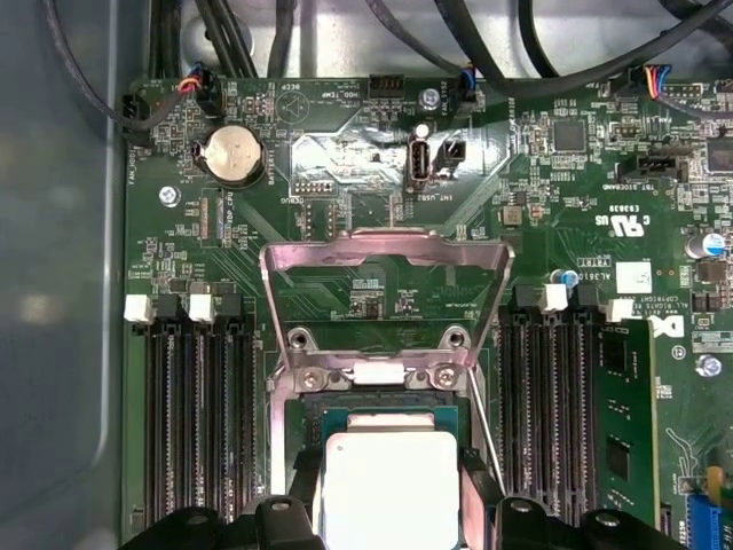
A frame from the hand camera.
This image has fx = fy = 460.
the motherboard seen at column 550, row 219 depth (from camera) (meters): 0.166
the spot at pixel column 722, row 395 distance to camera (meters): 0.164
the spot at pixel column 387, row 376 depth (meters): 0.156
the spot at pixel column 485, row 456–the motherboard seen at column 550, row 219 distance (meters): 0.089
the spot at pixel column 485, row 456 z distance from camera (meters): 0.160
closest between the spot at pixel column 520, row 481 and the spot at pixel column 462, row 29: spot at pixel column 462, row 29
